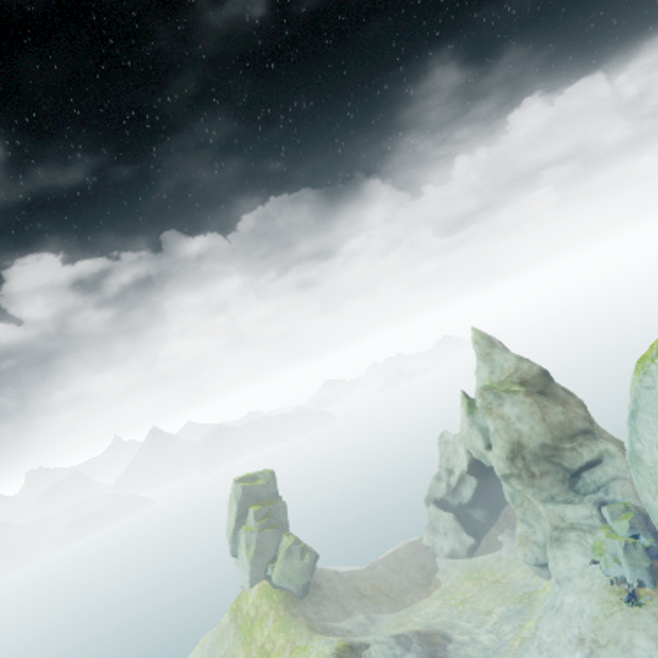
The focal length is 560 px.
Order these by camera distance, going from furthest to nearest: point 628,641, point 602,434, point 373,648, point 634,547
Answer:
1. point 602,434
2. point 373,648
3. point 634,547
4. point 628,641

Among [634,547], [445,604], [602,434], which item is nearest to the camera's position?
[634,547]

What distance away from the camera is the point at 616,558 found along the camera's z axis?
58.0 m

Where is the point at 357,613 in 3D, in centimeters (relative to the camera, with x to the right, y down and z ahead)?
(329, 3776, 7551)

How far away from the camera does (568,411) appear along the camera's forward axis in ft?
228

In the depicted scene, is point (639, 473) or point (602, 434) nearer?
point (639, 473)

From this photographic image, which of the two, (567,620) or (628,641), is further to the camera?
(567,620)

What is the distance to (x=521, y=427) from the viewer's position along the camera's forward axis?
69056 millimetres

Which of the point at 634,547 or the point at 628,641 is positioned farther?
the point at 634,547

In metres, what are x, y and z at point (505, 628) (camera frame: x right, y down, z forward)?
(19.08, 33.35, 64.92)

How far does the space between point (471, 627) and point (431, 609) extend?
27.4ft

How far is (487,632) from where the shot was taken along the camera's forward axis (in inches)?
2577

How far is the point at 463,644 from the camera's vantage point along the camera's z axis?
211 ft

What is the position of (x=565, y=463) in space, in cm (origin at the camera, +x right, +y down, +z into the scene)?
(2670, 1557, 6823)

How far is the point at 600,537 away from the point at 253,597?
43499 millimetres

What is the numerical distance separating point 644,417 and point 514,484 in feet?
230

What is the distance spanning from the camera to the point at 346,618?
74166 millimetres

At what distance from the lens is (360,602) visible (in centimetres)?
7759

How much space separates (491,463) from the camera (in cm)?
7651

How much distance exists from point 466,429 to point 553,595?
71.1 ft

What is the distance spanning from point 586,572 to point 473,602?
17871 mm

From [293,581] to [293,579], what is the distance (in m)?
0.24

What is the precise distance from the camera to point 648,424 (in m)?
3.45
